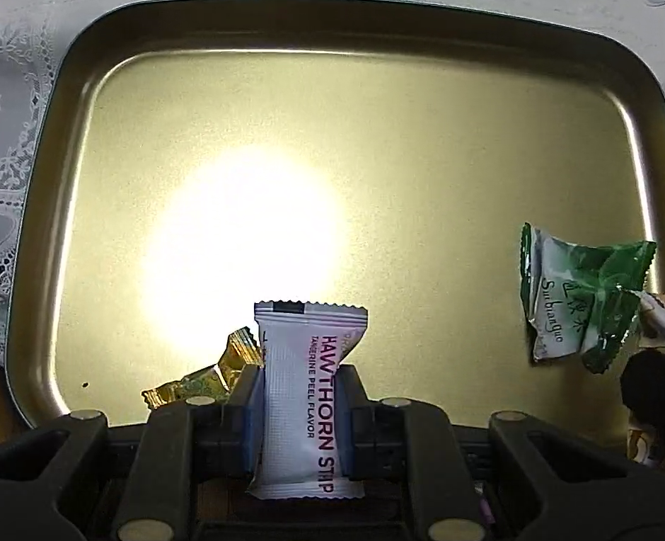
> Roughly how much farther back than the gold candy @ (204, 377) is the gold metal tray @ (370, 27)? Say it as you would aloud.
two inches
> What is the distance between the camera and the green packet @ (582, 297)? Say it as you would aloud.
eight inches
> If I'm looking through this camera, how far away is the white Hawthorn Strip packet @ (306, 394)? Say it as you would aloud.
six inches
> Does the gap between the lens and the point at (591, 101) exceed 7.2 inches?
yes
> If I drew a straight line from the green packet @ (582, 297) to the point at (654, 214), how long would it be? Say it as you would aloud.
three inches
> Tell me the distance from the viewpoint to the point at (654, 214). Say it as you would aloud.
ten inches
